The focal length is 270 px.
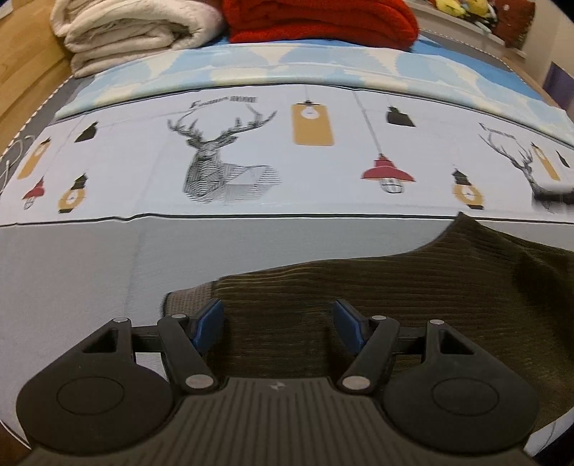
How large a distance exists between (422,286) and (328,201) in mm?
147

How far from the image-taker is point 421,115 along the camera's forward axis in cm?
42.5

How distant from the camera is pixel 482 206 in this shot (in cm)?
31.2

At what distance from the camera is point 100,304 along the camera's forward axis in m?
0.244

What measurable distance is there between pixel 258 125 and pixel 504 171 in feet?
1.511

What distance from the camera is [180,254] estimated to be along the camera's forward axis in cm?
27.7

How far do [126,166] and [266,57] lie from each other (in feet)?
1.431

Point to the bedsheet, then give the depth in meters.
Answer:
(89, 280), 0.258 meters

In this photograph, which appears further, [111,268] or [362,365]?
[111,268]

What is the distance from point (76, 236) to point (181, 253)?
175mm

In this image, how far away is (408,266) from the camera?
236 mm

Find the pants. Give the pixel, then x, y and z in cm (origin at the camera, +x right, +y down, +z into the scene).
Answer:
(412, 293), at (12.4, 5.0, 22.6)

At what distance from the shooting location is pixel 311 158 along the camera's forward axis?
0.352 metres

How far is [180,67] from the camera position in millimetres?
533

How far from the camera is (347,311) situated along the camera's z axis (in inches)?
4.81

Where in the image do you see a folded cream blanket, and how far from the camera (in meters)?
(132, 32), 0.511 meters

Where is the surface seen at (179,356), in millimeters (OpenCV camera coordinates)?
(-30, 35, 71)

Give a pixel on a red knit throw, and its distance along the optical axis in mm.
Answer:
(319, 21), 552 mm

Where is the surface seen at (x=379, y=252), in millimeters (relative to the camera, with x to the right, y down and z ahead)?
(108, 14, 277)

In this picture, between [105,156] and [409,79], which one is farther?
[409,79]

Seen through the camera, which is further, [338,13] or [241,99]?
[338,13]
